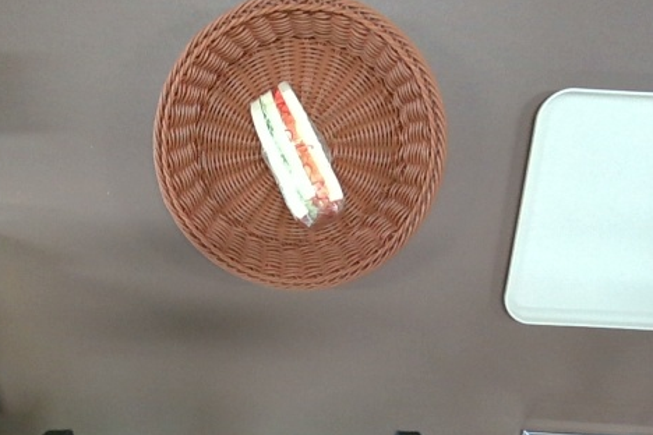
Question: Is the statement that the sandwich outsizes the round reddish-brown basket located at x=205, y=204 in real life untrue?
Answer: yes

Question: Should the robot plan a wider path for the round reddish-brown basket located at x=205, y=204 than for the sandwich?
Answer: yes

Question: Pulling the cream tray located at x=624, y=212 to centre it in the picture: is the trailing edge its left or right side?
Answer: right

